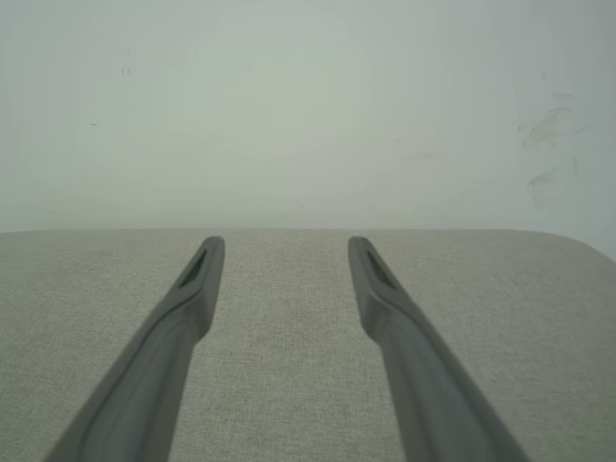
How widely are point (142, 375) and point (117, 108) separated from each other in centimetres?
66.9

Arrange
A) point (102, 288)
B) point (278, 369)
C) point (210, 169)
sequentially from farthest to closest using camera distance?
point (210, 169) > point (102, 288) > point (278, 369)

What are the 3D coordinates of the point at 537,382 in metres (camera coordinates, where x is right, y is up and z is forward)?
(0.176, -0.117, 0.248)

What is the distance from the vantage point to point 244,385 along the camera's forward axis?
24.5 centimetres

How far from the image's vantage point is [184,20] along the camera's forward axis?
496 millimetres

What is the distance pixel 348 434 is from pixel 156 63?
0.617 m

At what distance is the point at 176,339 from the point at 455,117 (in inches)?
23.22

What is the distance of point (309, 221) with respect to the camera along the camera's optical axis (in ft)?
2.157

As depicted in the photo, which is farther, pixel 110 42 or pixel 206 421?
pixel 110 42

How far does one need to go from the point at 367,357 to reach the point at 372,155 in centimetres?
40.6

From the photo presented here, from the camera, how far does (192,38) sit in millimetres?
509

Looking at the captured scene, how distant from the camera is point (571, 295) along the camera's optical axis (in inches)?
13.23

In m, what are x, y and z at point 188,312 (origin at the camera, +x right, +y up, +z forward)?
(-0.030, -0.020, 0.077)

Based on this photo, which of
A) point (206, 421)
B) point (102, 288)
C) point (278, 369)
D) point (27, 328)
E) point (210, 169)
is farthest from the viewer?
point (210, 169)

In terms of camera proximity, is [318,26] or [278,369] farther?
[318,26]

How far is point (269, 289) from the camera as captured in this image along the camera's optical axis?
1.133 ft

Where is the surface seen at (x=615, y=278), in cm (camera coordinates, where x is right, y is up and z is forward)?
(34.8, -5.4, 36.7)

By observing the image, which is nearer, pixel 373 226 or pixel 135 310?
pixel 135 310

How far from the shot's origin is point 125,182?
2.123 ft

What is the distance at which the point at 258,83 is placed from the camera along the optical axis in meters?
0.537

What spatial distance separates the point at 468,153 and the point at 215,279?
58.9cm

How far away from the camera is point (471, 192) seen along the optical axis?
60.3 cm

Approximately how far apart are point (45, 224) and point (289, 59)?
2.333 ft
